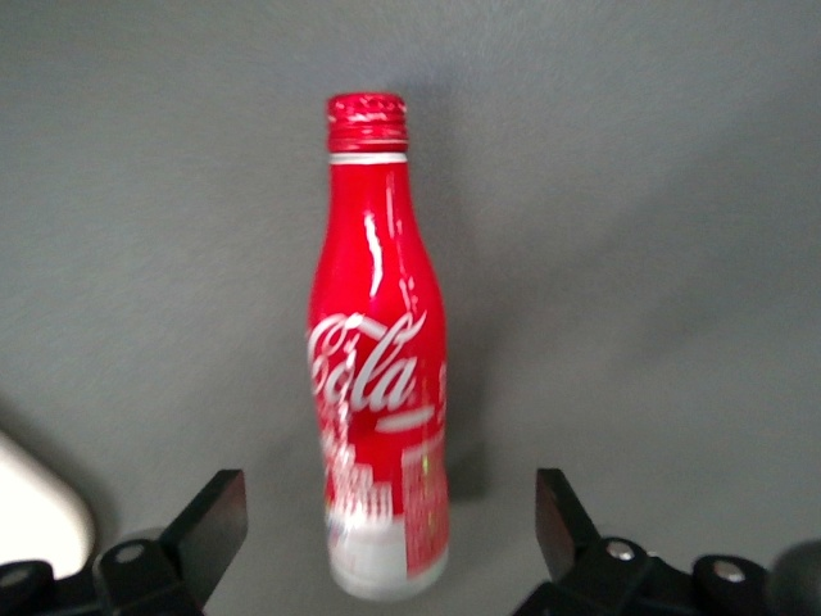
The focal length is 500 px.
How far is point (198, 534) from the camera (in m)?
0.11
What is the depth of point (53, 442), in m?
0.22
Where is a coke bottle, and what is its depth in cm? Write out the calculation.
Pixel: (380, 397)
Edges: (307, 347), (445, 345)
Span in the image = √((445 − 307)² + (347 − 345)²) = 138 px
Actual span ≈ 4.5 cm
Distance from the camera = focal length × actual span ÷ span in the image = 500 × 4.5 ÷ 138 = 16.3 cm
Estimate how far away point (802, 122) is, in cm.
17.9
